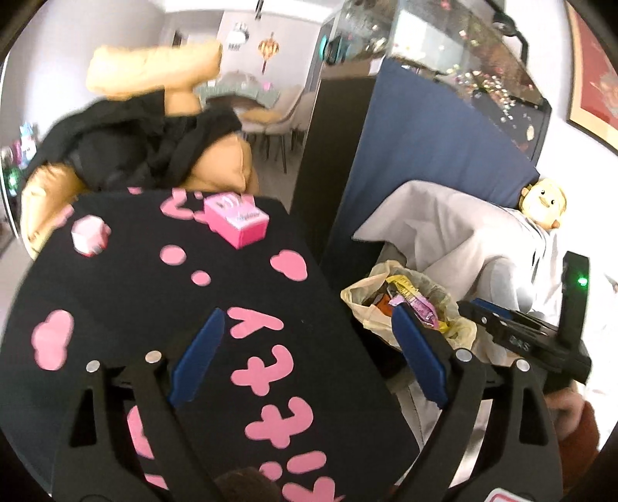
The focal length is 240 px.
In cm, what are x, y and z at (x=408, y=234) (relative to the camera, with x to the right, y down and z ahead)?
(25.1, -2.9, 54.9)

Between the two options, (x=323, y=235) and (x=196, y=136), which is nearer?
(x=196, y=136)

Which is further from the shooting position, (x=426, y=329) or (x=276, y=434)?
(x=276, y=434)

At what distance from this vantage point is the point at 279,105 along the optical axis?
6.789ft

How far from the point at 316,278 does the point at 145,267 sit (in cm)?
28.0

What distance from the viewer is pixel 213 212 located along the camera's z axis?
0.405 m

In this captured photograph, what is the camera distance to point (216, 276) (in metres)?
0.334

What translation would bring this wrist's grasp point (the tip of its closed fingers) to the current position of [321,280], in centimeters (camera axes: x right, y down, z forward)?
(2.4, 2.2, 26.5)

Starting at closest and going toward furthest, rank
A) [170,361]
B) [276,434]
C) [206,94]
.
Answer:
[170,361], [276,434], [206,94]

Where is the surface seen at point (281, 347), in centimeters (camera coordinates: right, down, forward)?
(-3.1, 12.3, 27.1)

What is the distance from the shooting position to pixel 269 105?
207.8 cm

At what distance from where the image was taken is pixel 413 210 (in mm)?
542

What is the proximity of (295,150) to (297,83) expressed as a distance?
180.1cm

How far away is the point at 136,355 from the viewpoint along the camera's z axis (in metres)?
0.193

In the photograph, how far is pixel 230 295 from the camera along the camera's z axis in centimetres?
31.3

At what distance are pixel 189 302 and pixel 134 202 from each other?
30.0cm

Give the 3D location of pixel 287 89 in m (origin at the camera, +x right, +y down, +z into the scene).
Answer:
(-0.196, -1.602, 2.032)

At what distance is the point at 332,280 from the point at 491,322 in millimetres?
568

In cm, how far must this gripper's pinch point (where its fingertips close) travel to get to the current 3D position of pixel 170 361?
8.0

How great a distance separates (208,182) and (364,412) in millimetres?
616

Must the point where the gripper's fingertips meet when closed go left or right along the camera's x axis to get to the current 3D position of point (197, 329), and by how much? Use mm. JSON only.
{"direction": "left", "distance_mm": 45}

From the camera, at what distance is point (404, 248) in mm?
564

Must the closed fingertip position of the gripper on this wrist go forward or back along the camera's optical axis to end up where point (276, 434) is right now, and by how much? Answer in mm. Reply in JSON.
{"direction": "forward", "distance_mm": 49}

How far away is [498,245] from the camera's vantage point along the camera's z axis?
41.5 cm

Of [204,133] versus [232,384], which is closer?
[232,384]

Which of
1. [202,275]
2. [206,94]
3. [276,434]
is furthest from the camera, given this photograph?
[206,94]

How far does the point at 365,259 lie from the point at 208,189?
496 millimetres
